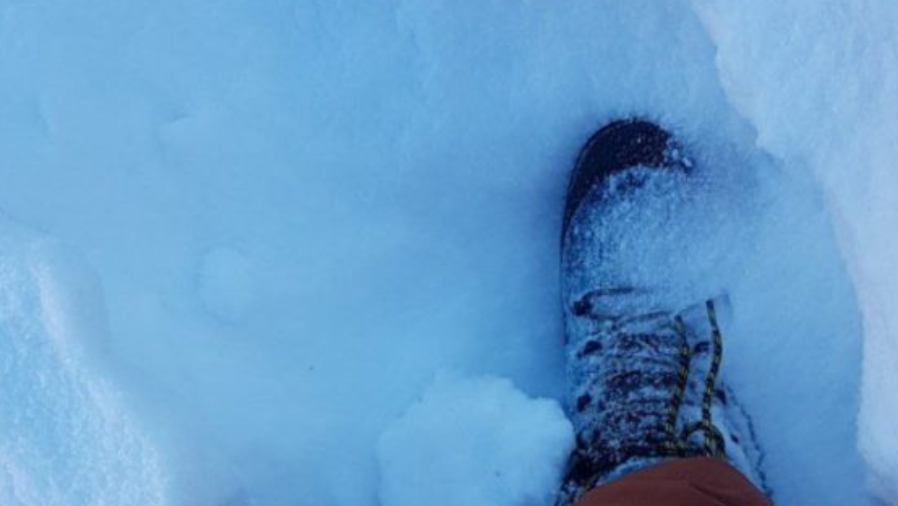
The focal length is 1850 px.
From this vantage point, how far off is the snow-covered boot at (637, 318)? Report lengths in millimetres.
1100
